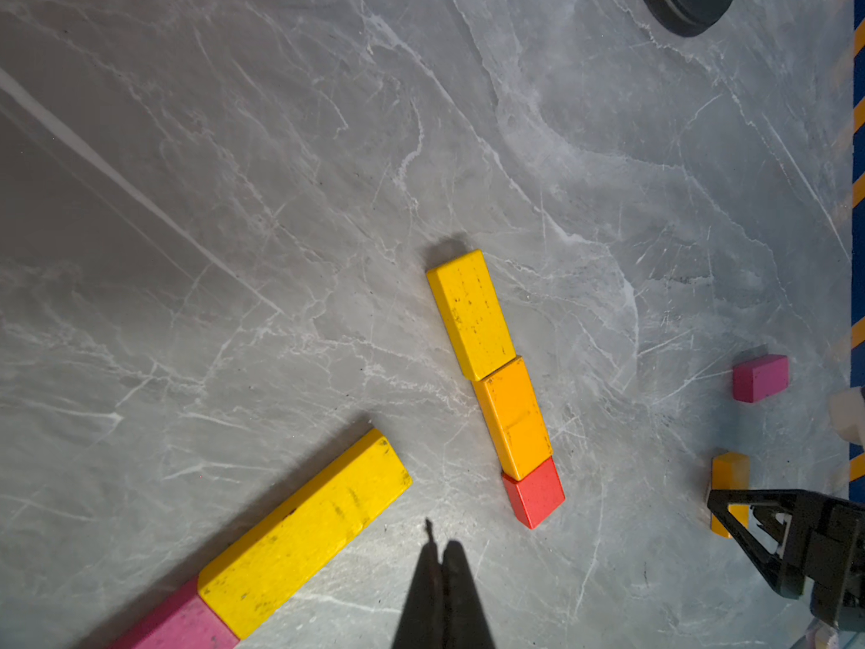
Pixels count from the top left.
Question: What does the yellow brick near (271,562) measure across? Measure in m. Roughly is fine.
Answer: 0.03m

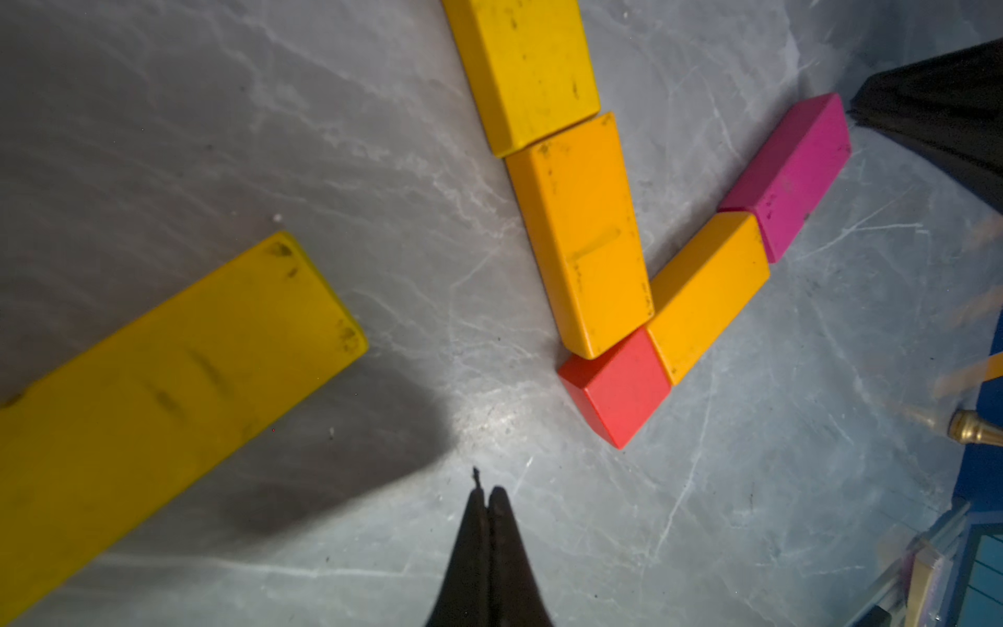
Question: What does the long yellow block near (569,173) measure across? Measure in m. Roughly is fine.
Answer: 0.03m

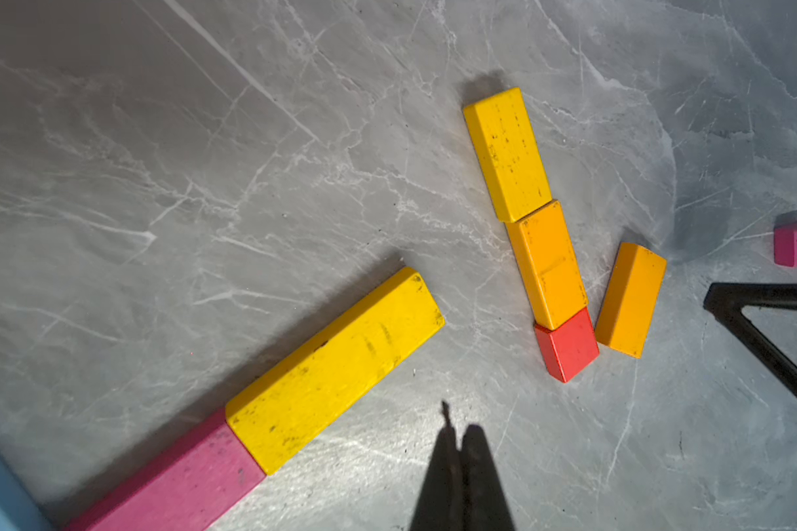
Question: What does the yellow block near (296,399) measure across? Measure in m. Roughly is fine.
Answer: 0.03m

